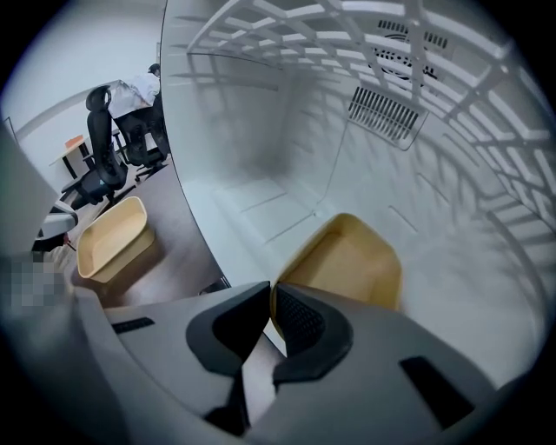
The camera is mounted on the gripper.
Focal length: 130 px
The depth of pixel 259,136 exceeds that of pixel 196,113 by 8.9 cm.
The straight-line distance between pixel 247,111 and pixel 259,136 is 5.4 cm.
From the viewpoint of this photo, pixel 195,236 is 21.5 cm away.
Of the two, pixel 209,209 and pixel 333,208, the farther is pixel 333,208.
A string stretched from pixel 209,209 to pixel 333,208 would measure 20.9 cm.
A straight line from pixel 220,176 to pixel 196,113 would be 12.0 cm long.
